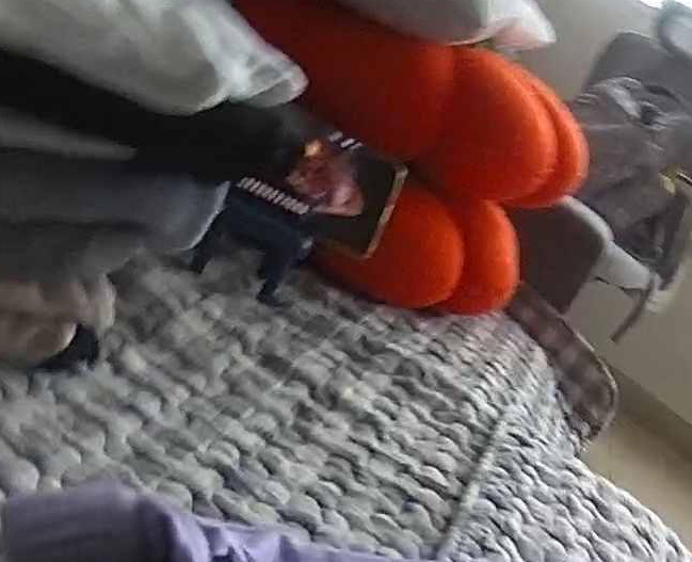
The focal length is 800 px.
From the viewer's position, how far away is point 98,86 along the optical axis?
266mm

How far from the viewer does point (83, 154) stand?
0.309m

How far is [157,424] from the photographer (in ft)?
1.198

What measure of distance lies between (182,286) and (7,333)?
16.3cm

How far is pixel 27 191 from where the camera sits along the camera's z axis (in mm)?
300

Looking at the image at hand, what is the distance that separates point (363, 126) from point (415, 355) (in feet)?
0.636

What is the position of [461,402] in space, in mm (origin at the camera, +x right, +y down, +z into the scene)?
(81, 82, 547)

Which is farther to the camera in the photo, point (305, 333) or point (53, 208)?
point (305, 333)

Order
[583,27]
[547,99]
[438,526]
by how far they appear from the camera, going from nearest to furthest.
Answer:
[438,526] < [547,99] < [583,27]

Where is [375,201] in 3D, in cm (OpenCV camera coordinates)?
(2.2, -5.7, 57.3)

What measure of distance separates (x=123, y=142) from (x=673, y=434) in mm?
2342

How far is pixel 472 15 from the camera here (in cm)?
57.9

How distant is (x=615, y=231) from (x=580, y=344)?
0.852 meters

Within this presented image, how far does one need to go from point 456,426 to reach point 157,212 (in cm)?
26.9

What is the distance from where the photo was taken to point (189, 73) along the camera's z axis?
26.4 cm

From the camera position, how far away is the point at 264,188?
0.545 m

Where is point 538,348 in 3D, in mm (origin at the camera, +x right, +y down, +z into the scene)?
(215, 69, 866)

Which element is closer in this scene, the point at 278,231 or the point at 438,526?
the point at 438,526

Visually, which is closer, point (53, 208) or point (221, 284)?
point (53, 208)

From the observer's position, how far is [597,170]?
65.88 inches

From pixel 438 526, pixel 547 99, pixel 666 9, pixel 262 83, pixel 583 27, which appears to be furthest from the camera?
pixel 583 27

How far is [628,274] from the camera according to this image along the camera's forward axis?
5.263 ft

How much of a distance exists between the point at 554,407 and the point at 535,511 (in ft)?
1.358
